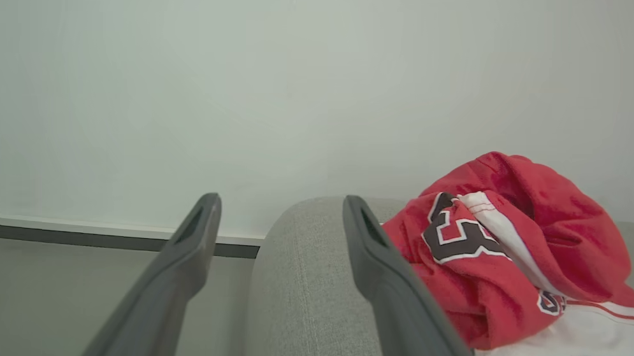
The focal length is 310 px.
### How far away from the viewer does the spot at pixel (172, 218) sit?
Roughly 27.5 inches

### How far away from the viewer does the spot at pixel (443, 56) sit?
Roughly 24.5 inches

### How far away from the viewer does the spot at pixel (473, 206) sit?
Roughly 9.8 inches

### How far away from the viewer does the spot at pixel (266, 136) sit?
Roughly 25.3 inches

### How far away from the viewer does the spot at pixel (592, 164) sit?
Roughly 31.8 inches

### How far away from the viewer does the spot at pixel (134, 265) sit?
Roughly 26.7 inches

